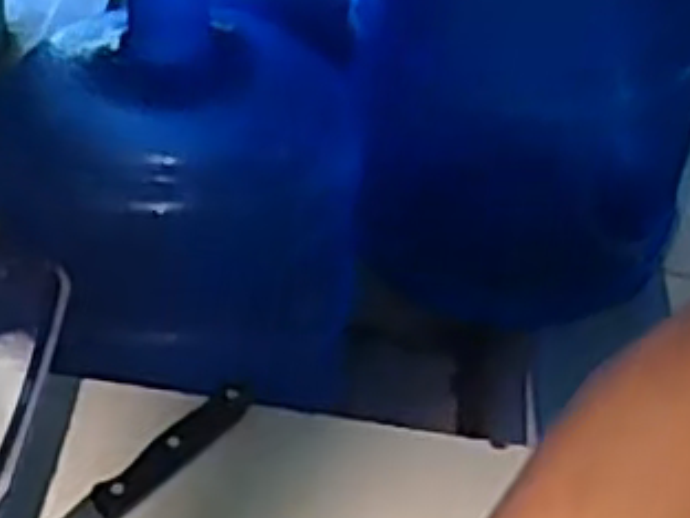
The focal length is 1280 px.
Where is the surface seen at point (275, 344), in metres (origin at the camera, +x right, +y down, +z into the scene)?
(-0.047, 0.057, 0.860)

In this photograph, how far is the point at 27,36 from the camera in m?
1.20

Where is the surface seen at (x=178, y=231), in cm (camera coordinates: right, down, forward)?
(-10.4, -1.7, 79.3)

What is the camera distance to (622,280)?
0.96m

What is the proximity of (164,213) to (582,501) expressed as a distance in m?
0.42

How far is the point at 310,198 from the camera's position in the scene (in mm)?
829

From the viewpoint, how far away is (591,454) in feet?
1.40

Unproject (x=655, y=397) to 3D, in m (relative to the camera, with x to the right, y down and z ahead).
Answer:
(0.102, 0.046, 0.435)

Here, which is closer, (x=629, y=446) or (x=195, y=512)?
(x=629, y=446)

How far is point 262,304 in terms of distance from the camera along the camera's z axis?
841mm

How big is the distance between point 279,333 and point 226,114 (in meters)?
0.15

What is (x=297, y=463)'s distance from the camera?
0.67 metres

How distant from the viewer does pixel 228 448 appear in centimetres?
66.2

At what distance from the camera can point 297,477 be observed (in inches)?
26.04

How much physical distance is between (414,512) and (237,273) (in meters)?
0.23

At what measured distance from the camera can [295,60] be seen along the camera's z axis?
2.887ft

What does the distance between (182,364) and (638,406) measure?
1.503 feet

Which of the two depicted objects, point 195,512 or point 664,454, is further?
point 195,512

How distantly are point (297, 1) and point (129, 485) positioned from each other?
652 mm

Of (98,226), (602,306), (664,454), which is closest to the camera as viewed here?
(664,454)

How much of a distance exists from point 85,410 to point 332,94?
308 mm

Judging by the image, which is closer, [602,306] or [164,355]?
[164,355]

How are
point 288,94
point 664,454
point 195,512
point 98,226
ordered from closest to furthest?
point 664,454 → point 195,512 → point 98,226 → point 288,94
